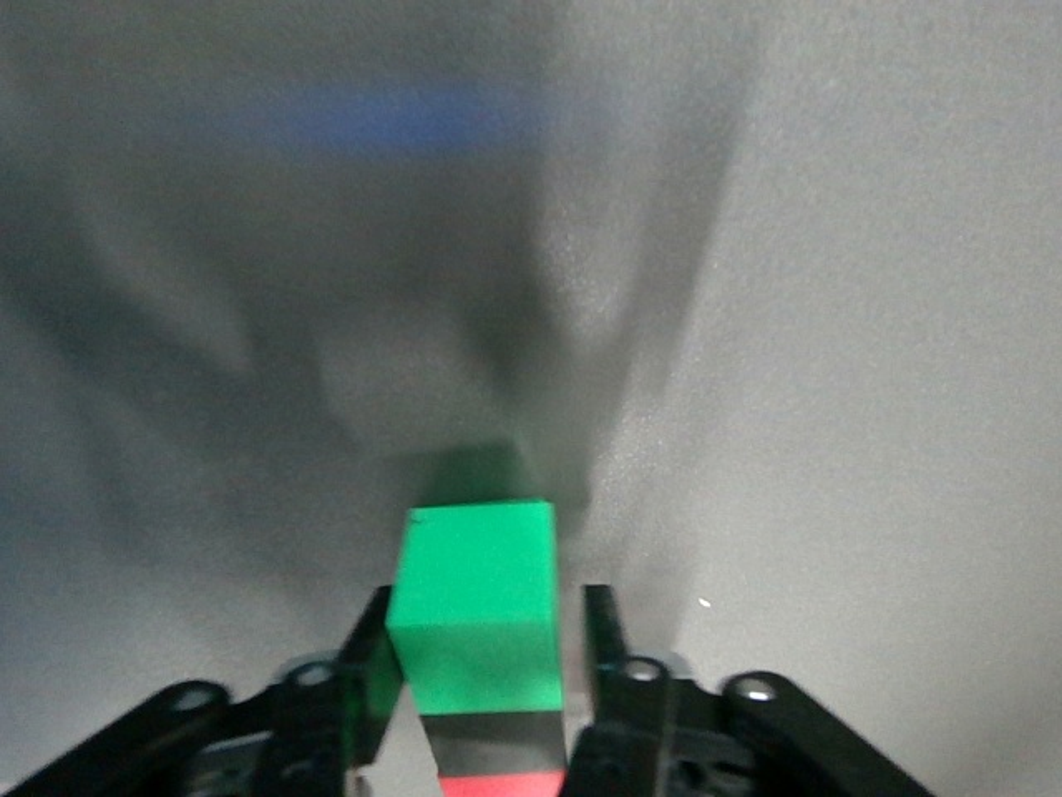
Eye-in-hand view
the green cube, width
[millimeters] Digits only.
34
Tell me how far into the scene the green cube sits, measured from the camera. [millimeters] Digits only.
132
